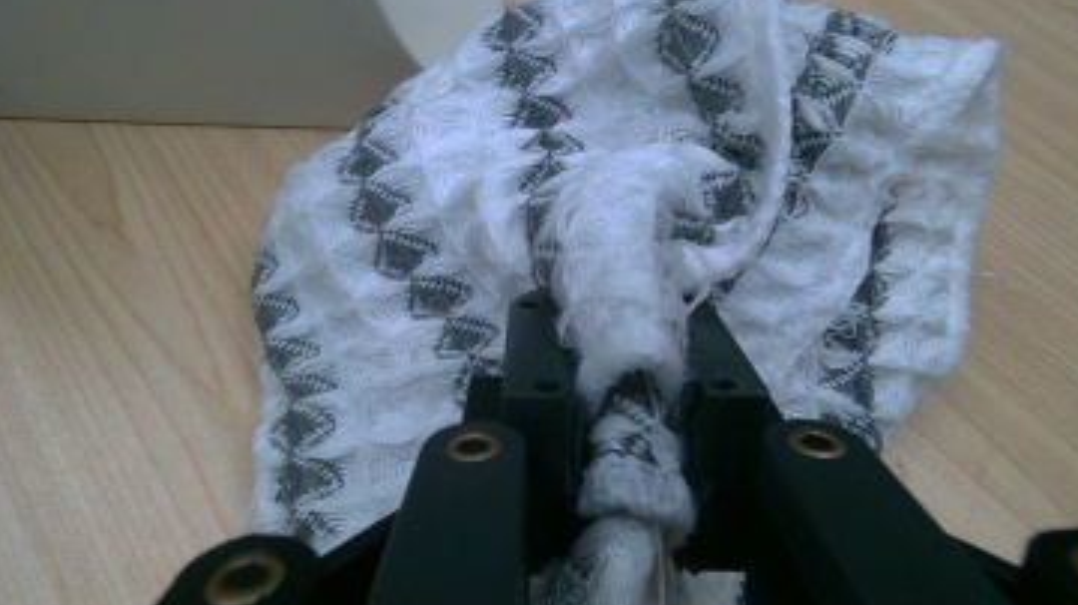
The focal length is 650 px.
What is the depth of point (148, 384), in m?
0.13
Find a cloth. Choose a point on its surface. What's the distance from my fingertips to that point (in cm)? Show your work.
Where the fingertips would meet: pixel (601, 331), depth ≈ 11.2 cm
Cloth: pixel (516, 160), depth ≈ 11.5 cm
Ahead = object depth - fingertip depth = 11.5 - 11.2 = 0.3 cm
Right of the fingertips ≈ -1.5 cm
Down from the fingertips ≈ -3.0 cm
Total distance = √(ahead² + right² + down²) = √(0.3² + (-1.5)² + (-3.0)²) = 3.4 cm
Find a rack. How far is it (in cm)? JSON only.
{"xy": [142, 25], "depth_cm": 14.9}
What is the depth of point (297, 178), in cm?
13.7
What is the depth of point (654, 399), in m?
0.08
